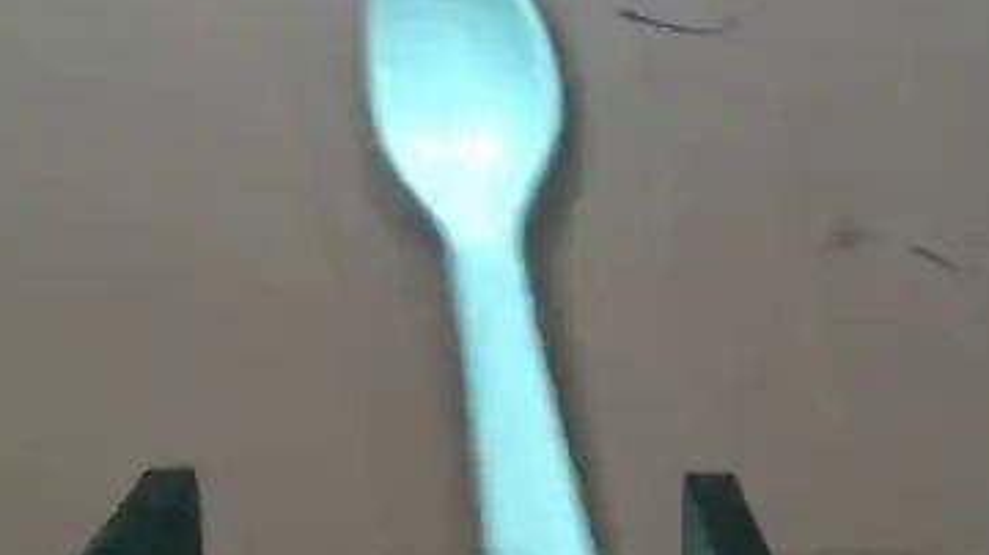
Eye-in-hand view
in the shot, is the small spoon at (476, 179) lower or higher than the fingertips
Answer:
higher
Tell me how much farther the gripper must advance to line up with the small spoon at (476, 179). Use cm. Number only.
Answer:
3.7
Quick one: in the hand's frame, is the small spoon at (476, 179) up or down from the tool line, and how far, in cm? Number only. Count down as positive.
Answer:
-4.2
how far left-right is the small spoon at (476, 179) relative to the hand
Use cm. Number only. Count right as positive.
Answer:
+0.3
